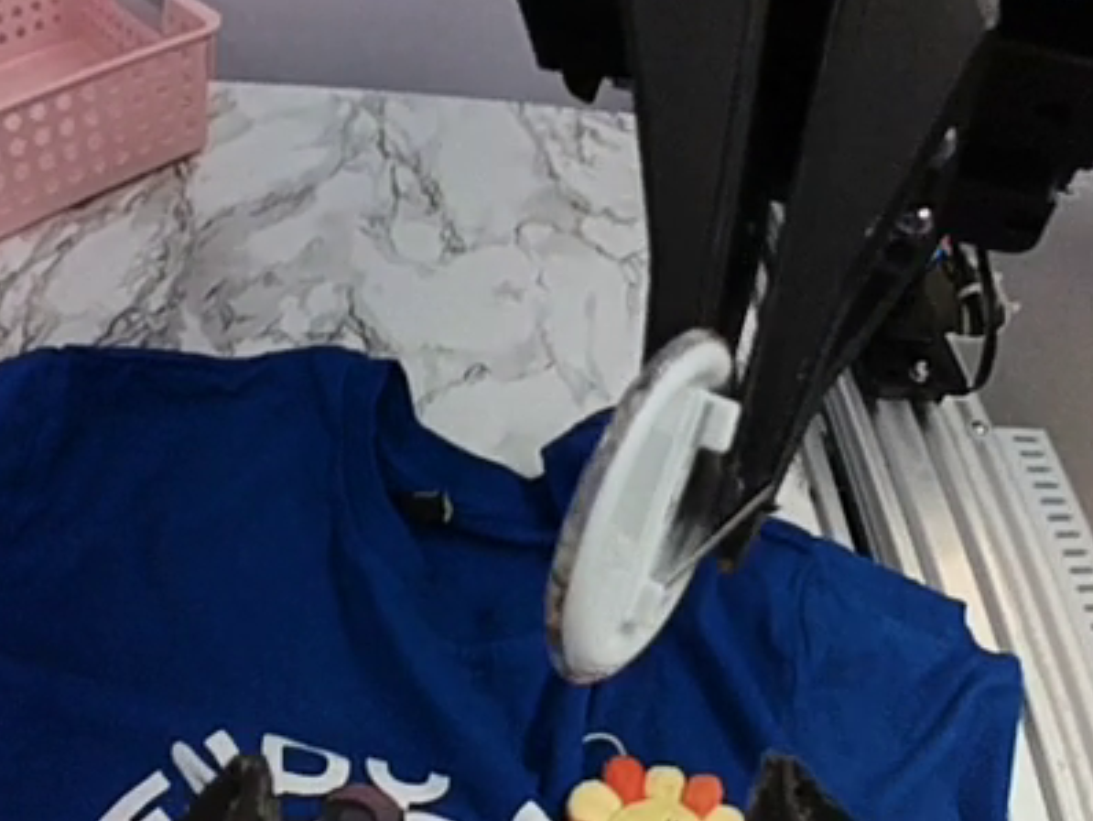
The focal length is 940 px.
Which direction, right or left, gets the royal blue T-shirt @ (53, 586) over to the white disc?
right
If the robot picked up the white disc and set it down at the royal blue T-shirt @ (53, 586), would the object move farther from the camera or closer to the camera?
farther
